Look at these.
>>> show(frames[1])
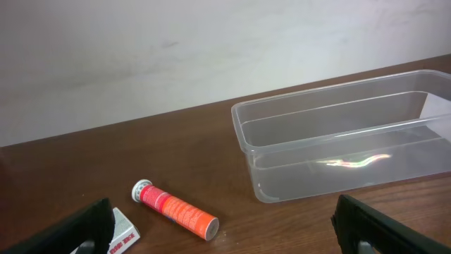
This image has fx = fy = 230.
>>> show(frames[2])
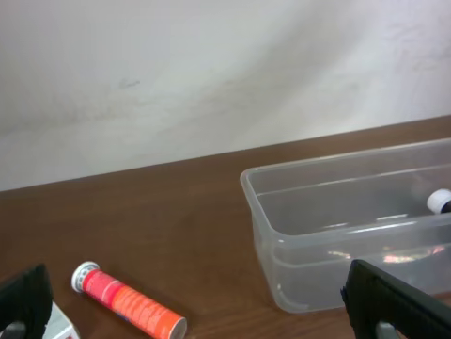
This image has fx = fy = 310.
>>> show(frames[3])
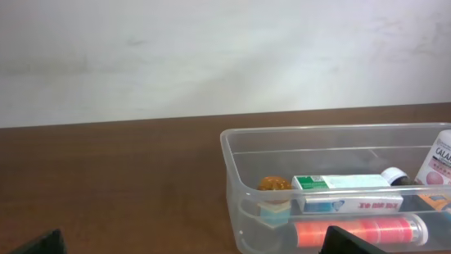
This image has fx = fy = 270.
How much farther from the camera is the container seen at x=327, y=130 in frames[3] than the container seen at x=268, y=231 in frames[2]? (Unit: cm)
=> 9.7
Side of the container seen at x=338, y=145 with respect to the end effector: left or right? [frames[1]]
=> right
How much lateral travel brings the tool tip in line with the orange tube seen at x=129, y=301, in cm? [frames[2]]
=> left by 6.9
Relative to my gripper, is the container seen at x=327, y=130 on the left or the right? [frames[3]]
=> right
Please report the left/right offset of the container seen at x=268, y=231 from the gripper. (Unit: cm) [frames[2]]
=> right by 5.6
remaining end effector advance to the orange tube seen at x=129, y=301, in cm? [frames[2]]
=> 13.6
